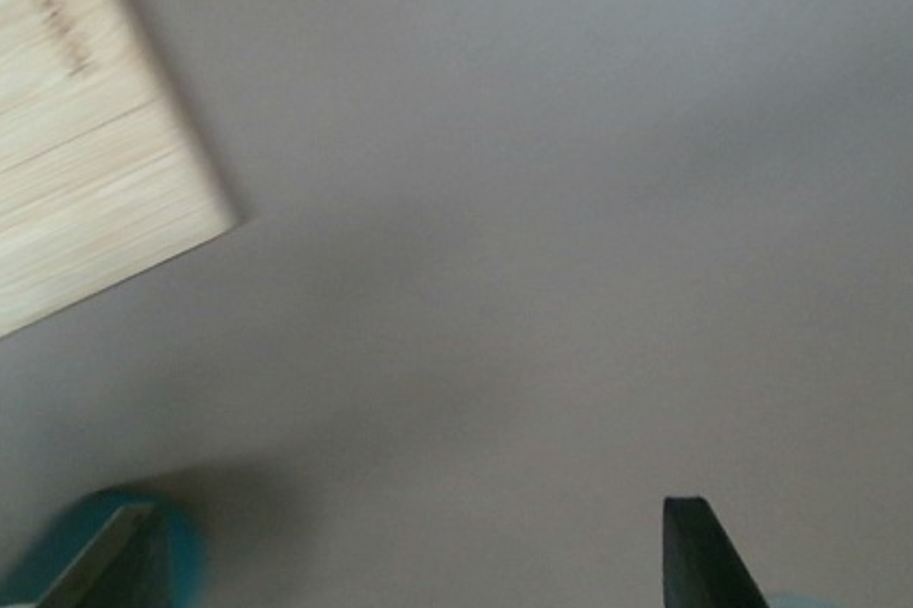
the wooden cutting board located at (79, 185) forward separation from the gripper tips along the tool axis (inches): 7.9
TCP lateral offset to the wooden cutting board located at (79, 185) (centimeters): 15.5 to the left
